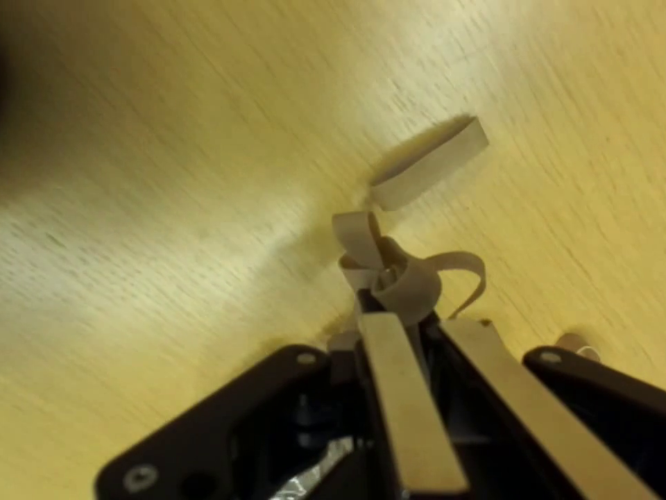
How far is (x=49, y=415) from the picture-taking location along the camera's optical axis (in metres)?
0.27

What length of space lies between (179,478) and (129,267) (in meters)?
0.18

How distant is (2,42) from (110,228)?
8.6 cm

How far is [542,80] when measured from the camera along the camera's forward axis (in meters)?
0.23

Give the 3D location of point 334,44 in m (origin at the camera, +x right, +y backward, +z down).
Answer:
(0.000, -0.211, -0.085)

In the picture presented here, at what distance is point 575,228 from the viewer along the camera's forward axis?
25.5 cm

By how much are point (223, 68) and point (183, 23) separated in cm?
2.3

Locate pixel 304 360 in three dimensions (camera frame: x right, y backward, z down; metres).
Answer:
(-0.007, -0.116, 0.025)

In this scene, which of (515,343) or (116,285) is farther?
(515,343)

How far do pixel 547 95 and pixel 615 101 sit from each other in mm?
31

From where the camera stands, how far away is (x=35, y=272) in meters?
0.24

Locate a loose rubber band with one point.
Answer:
[431, 165]

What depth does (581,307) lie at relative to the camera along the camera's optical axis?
0.896 ft

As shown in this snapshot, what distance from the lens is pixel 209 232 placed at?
0.24 metres

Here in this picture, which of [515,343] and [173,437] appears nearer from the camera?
[173,437]

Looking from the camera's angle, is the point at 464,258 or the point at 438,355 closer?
the point at 438,355

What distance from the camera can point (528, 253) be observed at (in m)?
0.26

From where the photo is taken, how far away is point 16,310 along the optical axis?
242 millimetres
